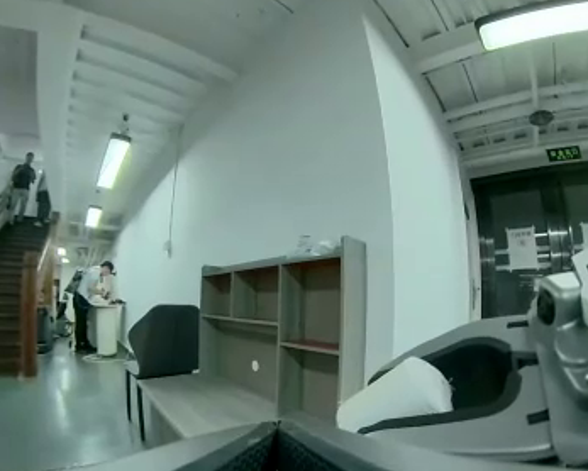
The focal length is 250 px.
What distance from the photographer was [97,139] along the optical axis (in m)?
2.38

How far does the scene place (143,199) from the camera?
304.7 cm

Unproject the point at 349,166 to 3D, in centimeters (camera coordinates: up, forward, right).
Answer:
(24.1, 90.4, 19.3)

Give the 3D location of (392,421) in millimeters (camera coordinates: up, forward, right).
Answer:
(-95, 109, 55)

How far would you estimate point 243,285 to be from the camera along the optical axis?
43.32 inches

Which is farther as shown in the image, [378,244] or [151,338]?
[151,338]

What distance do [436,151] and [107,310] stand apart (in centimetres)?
399.7

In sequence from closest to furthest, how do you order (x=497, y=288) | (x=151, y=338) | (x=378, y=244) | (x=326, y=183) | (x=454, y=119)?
(x=378, y=244)
(x=326, y=183)
(x=151, y=338)
(x=454, y=119)
(x=497, y=288)

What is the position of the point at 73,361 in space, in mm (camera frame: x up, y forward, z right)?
(-1455, 2275, -2788)

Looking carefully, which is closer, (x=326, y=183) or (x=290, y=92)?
(x=326, y=183)

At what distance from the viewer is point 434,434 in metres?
0.09

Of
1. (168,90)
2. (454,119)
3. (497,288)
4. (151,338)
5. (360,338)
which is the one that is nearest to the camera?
(360,338)

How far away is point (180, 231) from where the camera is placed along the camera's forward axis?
1.94 meters

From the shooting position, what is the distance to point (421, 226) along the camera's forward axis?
955 millimetres

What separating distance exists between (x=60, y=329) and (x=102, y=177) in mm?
3104

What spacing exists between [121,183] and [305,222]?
11.587 feet

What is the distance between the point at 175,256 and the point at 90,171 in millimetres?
2277

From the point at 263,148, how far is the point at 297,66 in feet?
1.47

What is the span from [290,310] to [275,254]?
0.30m

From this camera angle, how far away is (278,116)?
1.25 metres

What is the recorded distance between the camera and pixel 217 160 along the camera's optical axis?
165.2 cm

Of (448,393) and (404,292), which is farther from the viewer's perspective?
(404,292)

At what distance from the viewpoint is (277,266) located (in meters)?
0.97
